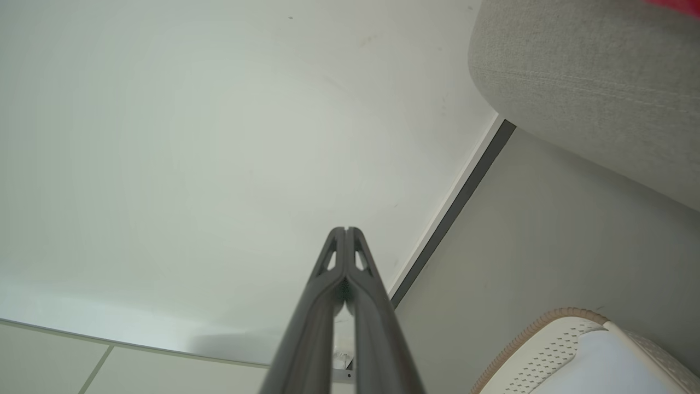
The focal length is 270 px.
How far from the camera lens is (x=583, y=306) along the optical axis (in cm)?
43.7

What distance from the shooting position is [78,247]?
0.762 metres

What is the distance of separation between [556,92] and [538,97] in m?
0.027

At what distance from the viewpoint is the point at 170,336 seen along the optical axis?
1.001m

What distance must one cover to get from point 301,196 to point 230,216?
0.210 meters

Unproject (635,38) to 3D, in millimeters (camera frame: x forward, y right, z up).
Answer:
(156, 182, 114)

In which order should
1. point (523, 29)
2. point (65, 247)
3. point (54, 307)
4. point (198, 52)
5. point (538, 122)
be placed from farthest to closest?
point (54, 307) → point (65, 247) → point (198, 52) → point (538, 122) → point (523, 29)

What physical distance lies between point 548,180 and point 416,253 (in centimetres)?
41.6

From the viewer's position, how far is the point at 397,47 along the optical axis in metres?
0.562

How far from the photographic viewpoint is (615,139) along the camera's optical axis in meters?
0.202

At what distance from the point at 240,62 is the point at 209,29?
7.8 centimetres

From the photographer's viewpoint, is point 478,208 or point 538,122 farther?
point 478,208

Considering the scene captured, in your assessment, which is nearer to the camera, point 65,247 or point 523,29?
point 523,29

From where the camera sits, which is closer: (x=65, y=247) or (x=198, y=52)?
(x=198, y=52)

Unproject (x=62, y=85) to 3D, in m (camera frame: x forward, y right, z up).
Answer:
(0.538, -0.615, 0.284)

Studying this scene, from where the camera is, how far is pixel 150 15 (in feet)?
1.628

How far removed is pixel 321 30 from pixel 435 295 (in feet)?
2.474

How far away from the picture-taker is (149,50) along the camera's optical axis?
52.7 cm

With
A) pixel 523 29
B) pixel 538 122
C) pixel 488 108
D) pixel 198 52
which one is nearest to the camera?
pixel 523 29

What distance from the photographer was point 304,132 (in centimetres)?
64.6

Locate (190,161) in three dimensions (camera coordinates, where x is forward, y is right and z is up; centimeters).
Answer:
(66.3, -39.7, 14.0)

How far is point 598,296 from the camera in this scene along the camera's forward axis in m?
0.421

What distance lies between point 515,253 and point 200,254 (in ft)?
2.832
